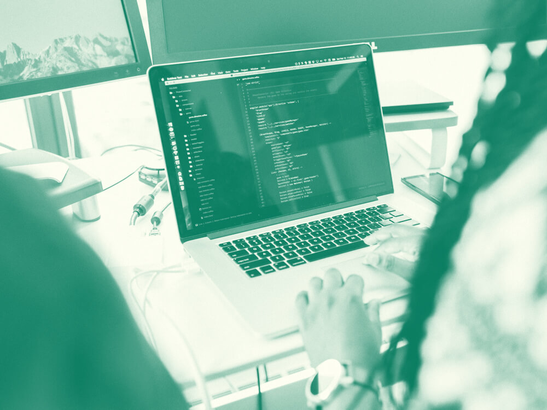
the laptop keyboard seen at (309, 240) length estimate: 26.9 centimetres
the laptop hinge seen at (289, 217) max extent: 26.4 centimetres
the laptop seen at (277, 172) width (real): 32.8 centimetres
